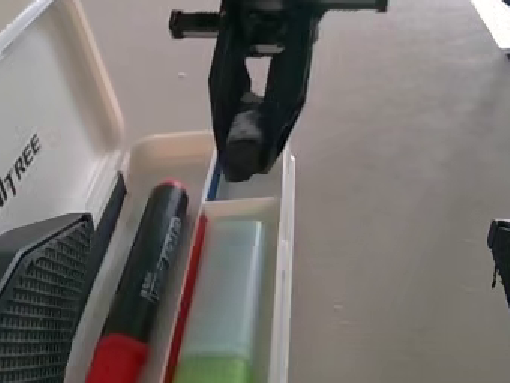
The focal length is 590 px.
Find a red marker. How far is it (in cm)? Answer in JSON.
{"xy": [132, 305], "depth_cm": 22.4}
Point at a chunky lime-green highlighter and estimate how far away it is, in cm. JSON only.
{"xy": [218, 344], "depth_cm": 20.7}
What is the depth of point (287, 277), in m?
0.224
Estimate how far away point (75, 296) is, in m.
0.094
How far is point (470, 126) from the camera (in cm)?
31.0
